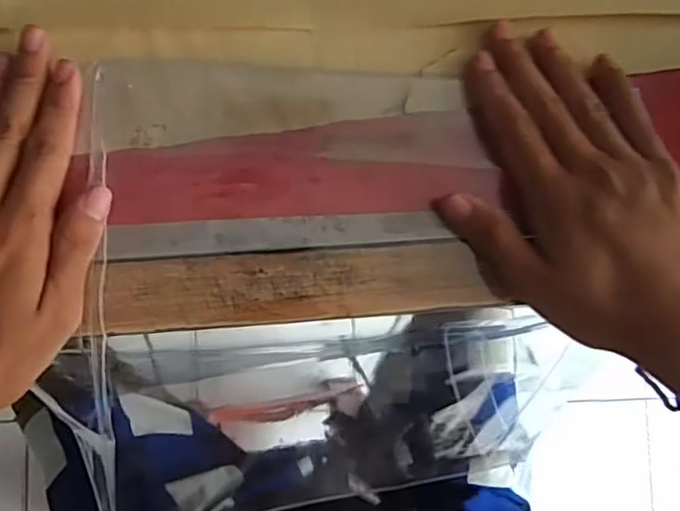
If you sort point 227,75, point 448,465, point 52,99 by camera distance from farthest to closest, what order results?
point 448,465, point 227,75, point 52,99

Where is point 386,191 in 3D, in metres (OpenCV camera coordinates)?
(0.023, -0.032, 0.314)

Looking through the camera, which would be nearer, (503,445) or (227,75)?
(227,75)

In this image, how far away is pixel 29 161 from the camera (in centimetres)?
26.9

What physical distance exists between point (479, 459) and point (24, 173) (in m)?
0.429

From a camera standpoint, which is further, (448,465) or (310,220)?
(448,465)

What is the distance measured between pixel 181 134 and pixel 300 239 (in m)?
0.077

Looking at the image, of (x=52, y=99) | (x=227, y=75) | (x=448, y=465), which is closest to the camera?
(x=52, y=99)

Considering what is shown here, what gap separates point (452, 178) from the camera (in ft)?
1.062

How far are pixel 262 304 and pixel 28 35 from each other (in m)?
0.162

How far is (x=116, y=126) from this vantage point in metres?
0.293

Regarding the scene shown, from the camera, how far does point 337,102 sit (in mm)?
311

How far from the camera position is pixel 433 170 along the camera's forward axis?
0.322 metres

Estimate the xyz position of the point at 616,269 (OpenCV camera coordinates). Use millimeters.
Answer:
(127, 7, 293)

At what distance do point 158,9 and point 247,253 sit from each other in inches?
5.02

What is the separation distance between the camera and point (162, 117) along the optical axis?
30.0 centimetres

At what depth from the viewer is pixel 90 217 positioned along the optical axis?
0.901 feet

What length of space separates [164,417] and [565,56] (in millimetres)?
455

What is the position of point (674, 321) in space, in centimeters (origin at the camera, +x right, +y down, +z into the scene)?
(14.9, 3.0, 28.5)

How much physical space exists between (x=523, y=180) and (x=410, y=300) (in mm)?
81

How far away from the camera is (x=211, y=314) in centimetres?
29.7

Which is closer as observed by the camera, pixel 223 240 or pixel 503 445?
pixel 223 240

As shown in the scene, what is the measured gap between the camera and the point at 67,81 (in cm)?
28.3
